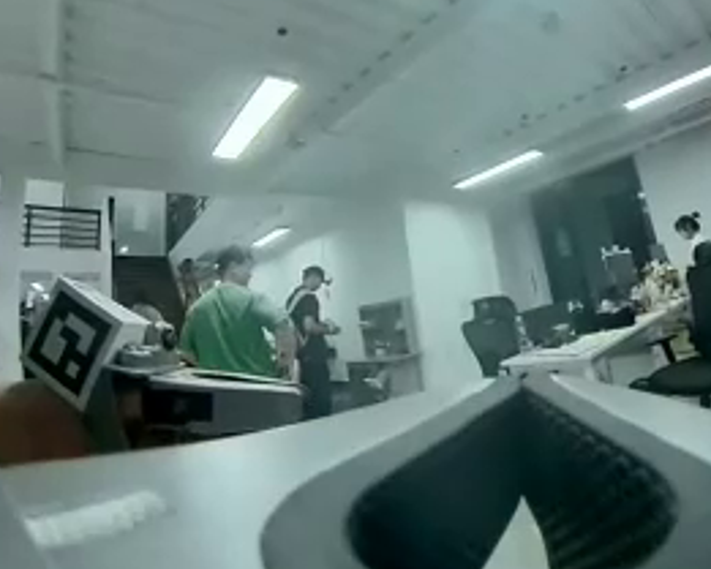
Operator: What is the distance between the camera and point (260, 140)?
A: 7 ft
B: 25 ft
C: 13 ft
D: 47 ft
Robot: C
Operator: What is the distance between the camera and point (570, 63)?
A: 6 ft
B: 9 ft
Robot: B
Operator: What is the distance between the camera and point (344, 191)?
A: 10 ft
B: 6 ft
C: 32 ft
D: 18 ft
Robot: D
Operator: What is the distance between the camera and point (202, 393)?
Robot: 1 ft.
